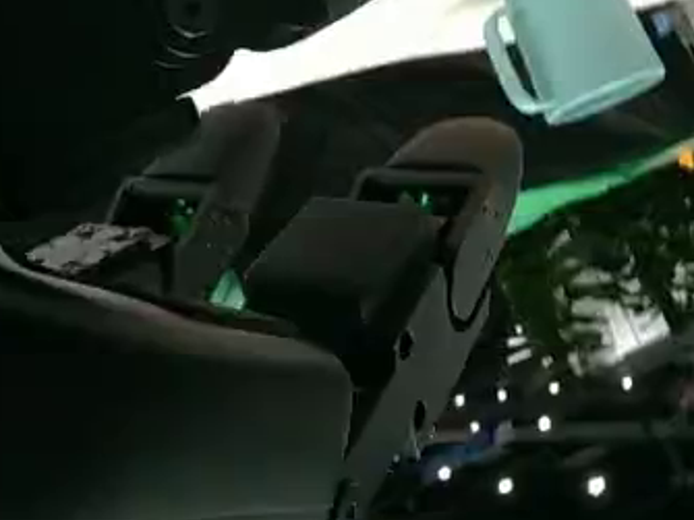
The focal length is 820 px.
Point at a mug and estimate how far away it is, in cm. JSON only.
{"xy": [589, 56], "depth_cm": 47.4}
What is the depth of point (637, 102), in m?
1.063
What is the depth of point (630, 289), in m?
4.211
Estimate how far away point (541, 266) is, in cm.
424.4
